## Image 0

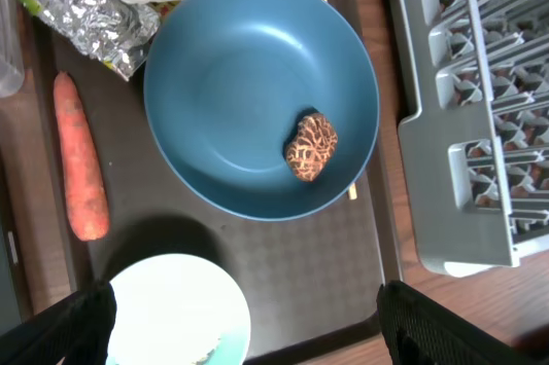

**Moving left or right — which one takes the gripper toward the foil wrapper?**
Left

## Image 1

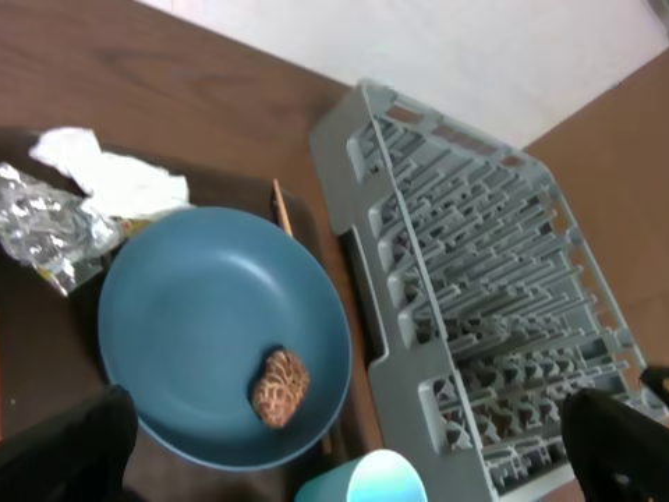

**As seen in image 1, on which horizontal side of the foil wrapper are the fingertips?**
Right

